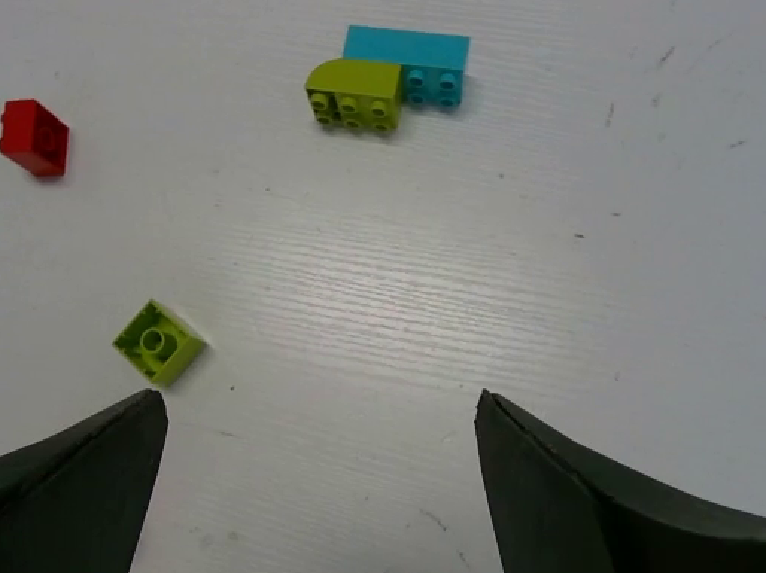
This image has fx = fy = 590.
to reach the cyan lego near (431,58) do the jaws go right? Yes
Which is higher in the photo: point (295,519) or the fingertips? The fingertips
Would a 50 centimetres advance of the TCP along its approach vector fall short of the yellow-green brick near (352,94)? No
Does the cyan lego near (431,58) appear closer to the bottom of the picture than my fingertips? No
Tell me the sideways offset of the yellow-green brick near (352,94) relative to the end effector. 0.9 centimetres right
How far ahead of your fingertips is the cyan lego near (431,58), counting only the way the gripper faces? Roughly 21.4 centimetres
